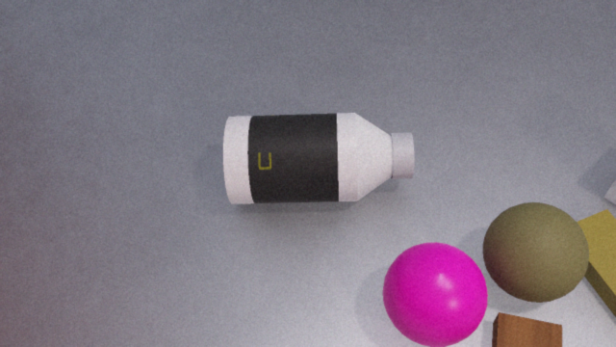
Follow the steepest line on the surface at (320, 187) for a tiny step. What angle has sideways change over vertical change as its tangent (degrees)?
13

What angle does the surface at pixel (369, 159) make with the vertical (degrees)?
39

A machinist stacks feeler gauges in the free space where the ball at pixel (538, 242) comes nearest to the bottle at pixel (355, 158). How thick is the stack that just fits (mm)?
56

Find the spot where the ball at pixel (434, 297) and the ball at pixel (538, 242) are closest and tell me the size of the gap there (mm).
8

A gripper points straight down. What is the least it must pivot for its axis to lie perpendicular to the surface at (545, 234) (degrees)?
10

